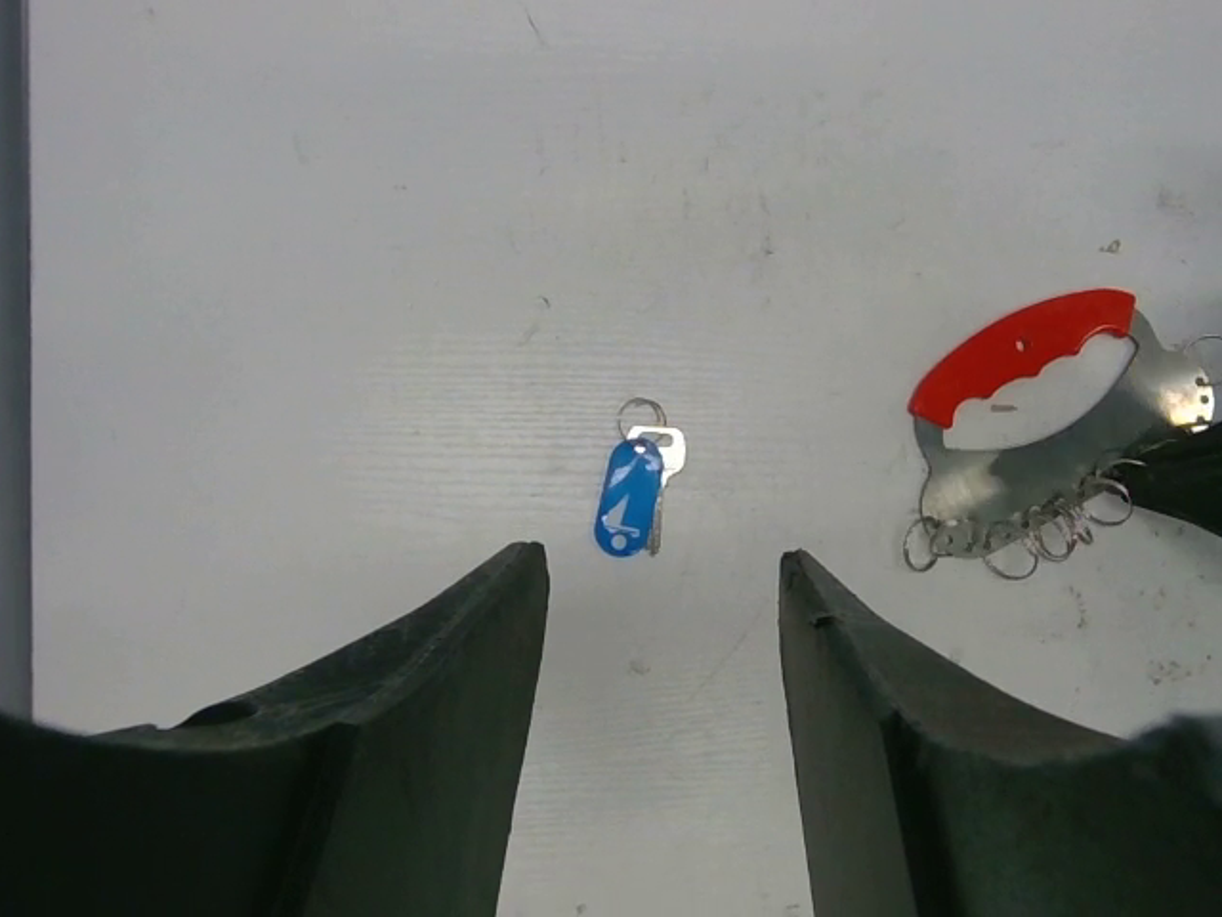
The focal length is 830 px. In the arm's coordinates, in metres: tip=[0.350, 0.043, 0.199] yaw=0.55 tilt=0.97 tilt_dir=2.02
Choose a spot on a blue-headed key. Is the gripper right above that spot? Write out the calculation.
Blue-headed key: pixel (631, 493)
Going straight down, the gripper lands at: (613, 544)
Error right in the image ~ 0.007 m
Error up in the image ~ 0.021 m
Image right, in the arm's axes = (cos(yaw), sin(yaw)) = (cos(0.55), sin(0.55)) = (0.853, 0.523)
Image up, in the arm's axes = (-sin(yaw), cos(yaw)) = (-0.523, 0.853)
Move = error right * image right + error up * image up = 0.007 * (0.853, 0.523) + 0.021 * (-0.523, 0.853) = (-0.005, 0.022) m
Target = tip + move = (0.350, 0.043) + (-0.005, 0.022) = (0.345, 0.065) m
Length of the move = sqrt((-0.005)**2 + 0.022**2) = 0.023 m
Lined up (within 0.02 m)? 0.023 >= 0.02, so no
